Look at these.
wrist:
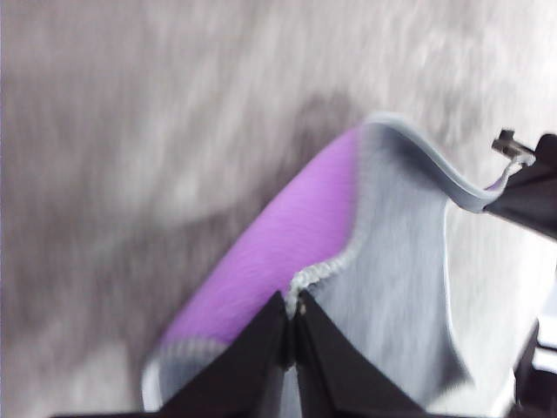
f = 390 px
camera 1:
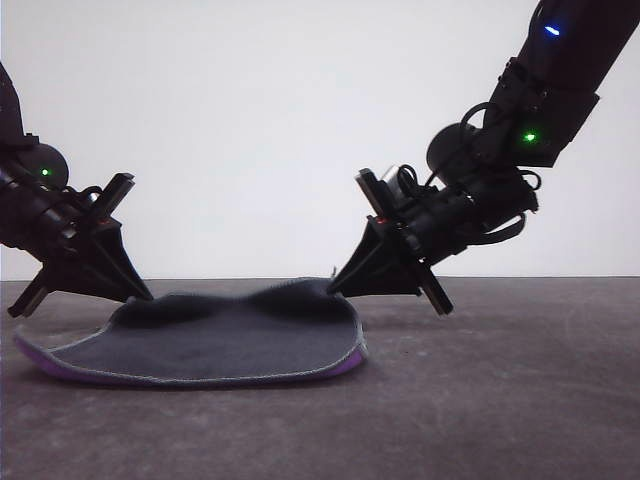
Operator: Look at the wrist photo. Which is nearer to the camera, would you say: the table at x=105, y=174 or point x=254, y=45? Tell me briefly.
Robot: the table at x=105, y=174
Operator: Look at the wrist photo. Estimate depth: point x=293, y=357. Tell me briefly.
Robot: 11.4 cm.
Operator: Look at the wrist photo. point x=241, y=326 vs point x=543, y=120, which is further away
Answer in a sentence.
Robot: Point x=543, y=120 is the farther one.
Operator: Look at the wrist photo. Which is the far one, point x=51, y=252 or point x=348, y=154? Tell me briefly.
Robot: point x=348, y=154
